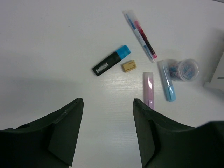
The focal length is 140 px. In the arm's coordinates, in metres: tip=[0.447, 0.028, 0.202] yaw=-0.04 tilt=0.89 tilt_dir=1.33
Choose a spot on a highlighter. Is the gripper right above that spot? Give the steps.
Highlighter: pixel (111, 60)
Spot straight below the gripper: (92, 91)
Offset right in the picture ≈ 0.046 m
Offset up in the picture ≈ 0.075 m
Picture right, in the arm's axes = (cos(yaw), sin(yaw)) = (cos(-0.04), sin(-0.04)) = (0.999, -0.040)
Picture up, in the arm's axes = (-sin(yaw), cos(yaw)) = (0.040, 0.999)
Move = offset right * picture right + offset up * picture up = 0.046 * (0.999, -0.040) + 0.075 * (0.040, 0.999) = (0.049, 0.073) m
Target = tip + move = (0.447, 0.028) + (0.049, 0.073) = (0.496, 0.101) m
Length of the move = sqrt(0.049^2 + 0.073^2) = 0.088 m
Lined up (within 0.02 m)? 0.088 >= 0.02, so no
